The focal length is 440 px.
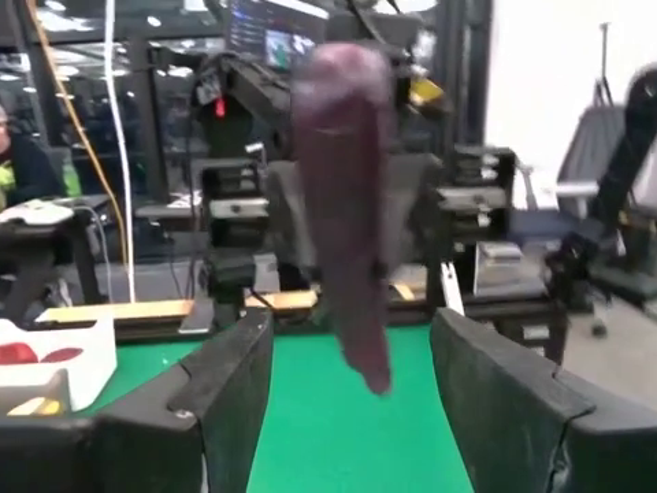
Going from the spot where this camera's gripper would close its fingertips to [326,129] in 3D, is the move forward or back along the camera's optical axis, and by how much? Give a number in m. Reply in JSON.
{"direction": "forward", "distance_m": 0.049}

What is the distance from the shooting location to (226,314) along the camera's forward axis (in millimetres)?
744

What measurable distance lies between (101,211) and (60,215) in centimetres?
36.0

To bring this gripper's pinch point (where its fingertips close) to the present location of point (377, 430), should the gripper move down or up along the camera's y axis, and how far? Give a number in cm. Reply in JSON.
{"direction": "down", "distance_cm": 20.2}

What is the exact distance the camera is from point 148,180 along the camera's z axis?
3.566ft

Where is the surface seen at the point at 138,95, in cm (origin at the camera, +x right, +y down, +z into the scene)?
(-44.4, -35.3, 102.4)

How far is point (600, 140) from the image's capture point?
2266 mm

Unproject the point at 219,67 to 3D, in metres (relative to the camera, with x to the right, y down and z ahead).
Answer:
(-0.130, -0.213, 0.527)

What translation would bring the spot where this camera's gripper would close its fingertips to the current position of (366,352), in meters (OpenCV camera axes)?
(0.011, 0.031, 0.106)

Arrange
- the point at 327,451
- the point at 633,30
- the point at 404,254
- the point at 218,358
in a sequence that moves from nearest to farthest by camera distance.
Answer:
the point at 218,358 → the point at 404,254 → the point at 327,451 → the point at 633,30

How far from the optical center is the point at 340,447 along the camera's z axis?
1.667 feet

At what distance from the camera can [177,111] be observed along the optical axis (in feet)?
3.540

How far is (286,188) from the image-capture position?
0.244 meters

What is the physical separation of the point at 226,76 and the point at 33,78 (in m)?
3.072

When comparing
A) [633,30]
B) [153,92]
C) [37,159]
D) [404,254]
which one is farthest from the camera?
[633,30]

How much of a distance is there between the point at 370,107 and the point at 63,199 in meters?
2.398

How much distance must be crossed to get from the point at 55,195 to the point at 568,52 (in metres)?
3.311

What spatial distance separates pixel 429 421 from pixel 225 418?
531 millimetres

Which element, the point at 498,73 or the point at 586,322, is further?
the point at 498,73

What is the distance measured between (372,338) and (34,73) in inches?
136.41

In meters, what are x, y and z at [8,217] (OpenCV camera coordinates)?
(-1.366, -0.125, 1.842)

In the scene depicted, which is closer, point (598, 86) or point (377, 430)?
point (377, 430)

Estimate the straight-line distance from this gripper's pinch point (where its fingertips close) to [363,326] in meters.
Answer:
0.101

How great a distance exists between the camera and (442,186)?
25.6 cm

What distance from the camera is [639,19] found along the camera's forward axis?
9.338 feet

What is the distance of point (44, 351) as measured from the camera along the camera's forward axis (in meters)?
0.617

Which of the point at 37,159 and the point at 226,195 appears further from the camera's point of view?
the point at 37,159
